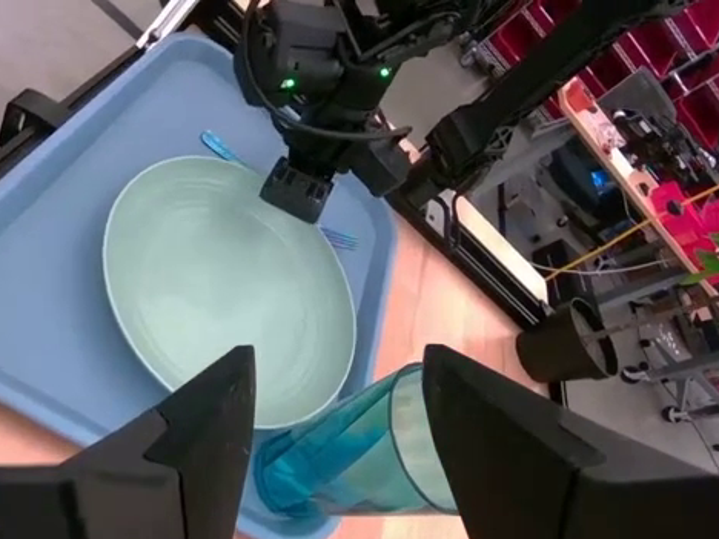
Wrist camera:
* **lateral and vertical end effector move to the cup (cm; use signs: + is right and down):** 3.0, 16.2
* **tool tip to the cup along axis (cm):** 15.4
